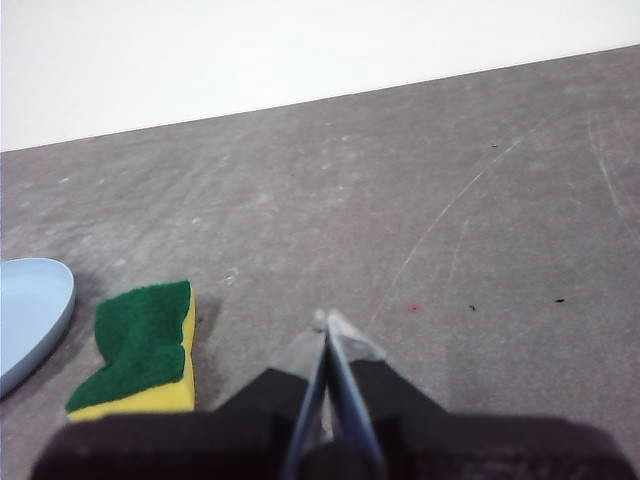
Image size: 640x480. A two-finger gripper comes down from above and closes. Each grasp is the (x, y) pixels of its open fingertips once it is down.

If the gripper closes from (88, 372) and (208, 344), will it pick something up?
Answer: Yes

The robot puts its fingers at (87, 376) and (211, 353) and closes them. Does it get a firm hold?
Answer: Yes

